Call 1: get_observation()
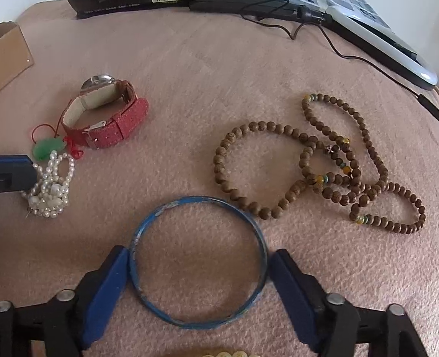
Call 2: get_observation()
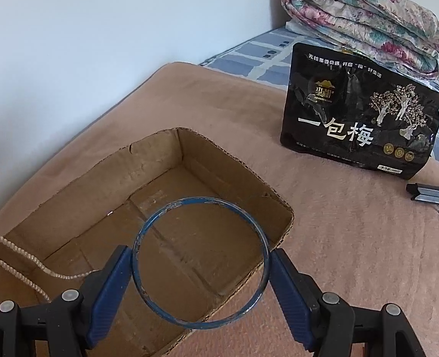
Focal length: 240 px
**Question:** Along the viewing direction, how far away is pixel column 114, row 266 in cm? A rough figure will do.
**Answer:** Pixel column 114, row 266 sits about 9 cm away.

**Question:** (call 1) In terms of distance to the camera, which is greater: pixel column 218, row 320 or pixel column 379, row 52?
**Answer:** Probably pixel column 379, row 52.

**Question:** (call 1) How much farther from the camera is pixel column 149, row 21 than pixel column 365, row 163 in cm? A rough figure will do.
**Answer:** Around 10 cm deeper.

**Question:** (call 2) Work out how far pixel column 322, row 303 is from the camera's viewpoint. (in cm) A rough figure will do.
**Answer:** That's 7 cm.

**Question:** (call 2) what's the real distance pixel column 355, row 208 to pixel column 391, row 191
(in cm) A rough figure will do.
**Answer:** ~8 cm

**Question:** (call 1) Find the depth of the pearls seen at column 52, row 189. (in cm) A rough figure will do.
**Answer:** Somewhere near 12 cm.

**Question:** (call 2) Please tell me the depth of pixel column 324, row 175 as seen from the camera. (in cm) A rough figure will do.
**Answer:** Looks like 29 cm.

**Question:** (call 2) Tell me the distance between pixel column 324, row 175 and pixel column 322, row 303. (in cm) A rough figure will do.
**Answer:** Straight line: 25 cm.

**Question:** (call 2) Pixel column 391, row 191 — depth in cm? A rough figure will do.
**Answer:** Close to 28 cm.

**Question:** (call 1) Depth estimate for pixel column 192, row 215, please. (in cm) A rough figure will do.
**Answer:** Looks like 12 cm.

